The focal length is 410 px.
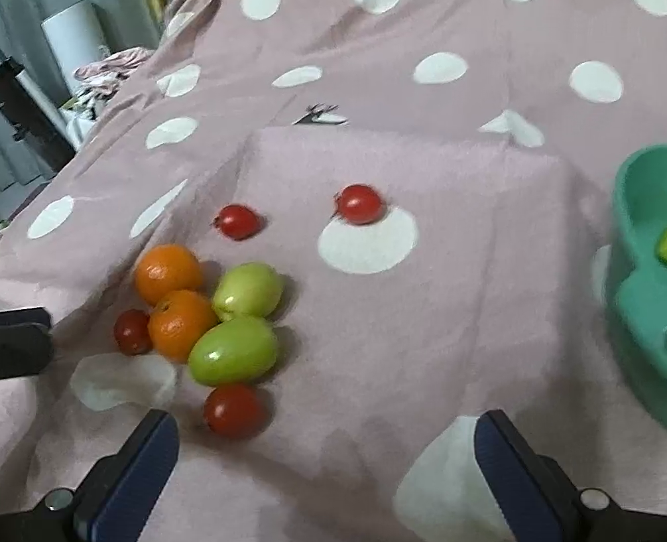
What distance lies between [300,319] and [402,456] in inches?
4.16

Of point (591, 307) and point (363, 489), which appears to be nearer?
point (363, 489)

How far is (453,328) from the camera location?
21.1 centimetres

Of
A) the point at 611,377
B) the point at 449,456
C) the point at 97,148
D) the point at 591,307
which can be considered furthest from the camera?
the point at 97,148

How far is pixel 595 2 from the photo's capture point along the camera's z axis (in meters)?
0.369

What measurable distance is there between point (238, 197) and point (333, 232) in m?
0.096

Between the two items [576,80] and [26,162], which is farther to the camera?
[26,162]

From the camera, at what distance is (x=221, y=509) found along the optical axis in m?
0.143

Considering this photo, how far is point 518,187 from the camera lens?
26.7cm

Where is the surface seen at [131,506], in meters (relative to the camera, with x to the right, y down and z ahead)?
(-0.046, 0.052, 0.072)

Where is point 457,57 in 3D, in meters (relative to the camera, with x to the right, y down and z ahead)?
(0.158, -0.279, 0.457)

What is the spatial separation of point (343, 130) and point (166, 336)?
0.227m

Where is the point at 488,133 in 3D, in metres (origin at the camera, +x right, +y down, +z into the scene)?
(0.130, -0.119, 0.313)

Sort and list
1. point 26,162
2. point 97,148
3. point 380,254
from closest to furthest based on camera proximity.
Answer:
point 380,254, point 97,148, point 26,162

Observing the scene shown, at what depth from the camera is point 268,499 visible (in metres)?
0.141

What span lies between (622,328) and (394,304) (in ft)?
0.433

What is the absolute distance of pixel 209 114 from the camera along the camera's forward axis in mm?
496

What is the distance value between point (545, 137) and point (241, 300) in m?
0.311

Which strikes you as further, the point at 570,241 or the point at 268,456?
the point at 570,241

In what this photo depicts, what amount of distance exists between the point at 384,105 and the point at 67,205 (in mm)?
387

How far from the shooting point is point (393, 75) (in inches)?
18.98

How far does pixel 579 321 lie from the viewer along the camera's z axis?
0.186 metres

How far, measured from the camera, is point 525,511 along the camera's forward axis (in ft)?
0.236
